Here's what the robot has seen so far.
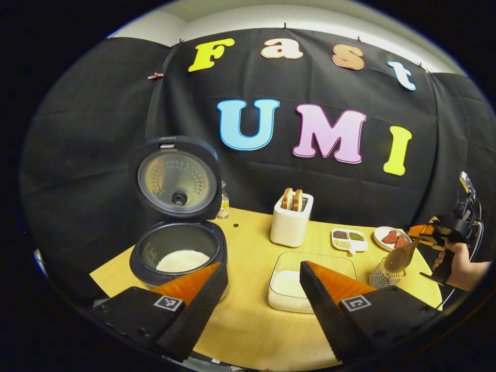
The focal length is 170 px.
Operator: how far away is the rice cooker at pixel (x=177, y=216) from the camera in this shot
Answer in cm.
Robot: Close to 42.5 cm.
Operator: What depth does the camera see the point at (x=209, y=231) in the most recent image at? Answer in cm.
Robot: About 40.3 cm from the camera.
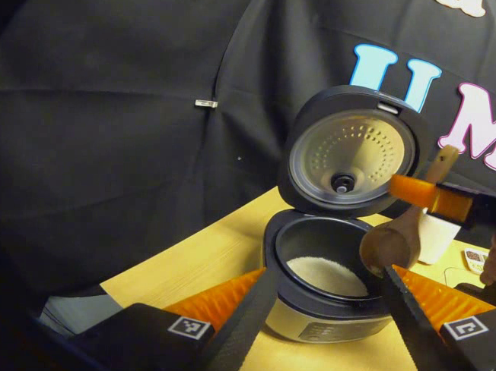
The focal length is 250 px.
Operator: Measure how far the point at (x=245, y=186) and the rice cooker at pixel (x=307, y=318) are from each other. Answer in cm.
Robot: It comes to 85.2 cm.
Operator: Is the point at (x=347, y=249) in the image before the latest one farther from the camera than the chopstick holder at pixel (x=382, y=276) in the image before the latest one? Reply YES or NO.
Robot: YES.
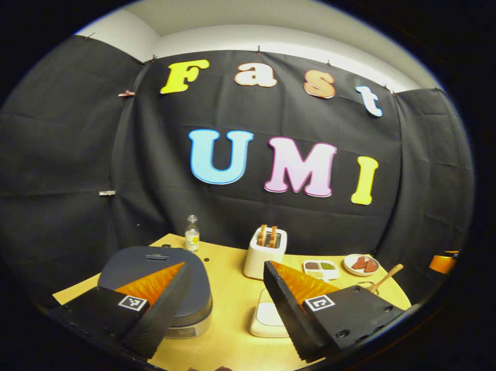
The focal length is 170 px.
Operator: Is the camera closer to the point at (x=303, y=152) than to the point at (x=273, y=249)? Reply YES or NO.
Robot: NO.
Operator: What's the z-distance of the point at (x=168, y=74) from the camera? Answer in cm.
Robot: I'd say 77.3 cm.
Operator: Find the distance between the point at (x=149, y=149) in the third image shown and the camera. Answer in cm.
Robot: I'd estimate 78.7 cm.
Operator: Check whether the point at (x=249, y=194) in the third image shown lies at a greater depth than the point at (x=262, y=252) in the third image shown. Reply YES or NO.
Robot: YES.
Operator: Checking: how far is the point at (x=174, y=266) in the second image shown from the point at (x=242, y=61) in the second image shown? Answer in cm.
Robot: Approximately 86.2 cm.
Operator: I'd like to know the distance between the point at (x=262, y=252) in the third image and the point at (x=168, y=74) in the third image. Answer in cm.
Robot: That's roughly 127.3 cm.
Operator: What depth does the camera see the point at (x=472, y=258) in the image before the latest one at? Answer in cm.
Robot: Roughly 50.2 cm.
